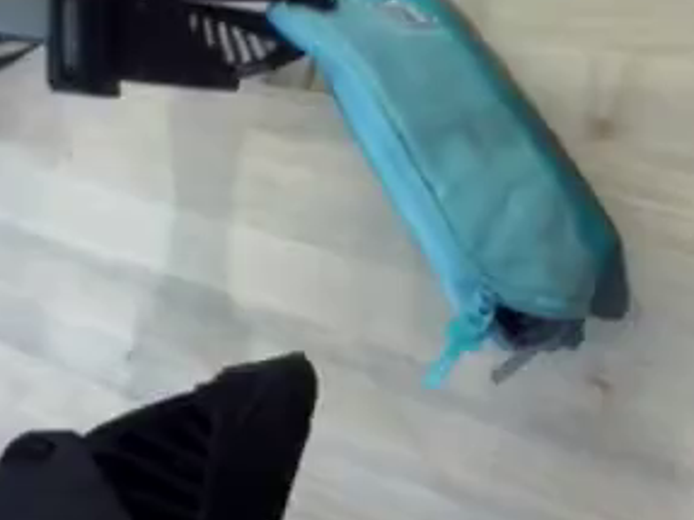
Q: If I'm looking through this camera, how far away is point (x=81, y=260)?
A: Maybe 0.691 m.
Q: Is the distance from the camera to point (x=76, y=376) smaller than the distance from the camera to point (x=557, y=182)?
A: nope
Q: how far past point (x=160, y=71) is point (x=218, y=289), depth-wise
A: About 0.147 m.
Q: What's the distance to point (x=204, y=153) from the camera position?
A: Approximately 0.618 m.
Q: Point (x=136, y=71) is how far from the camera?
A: About 0.452 m.
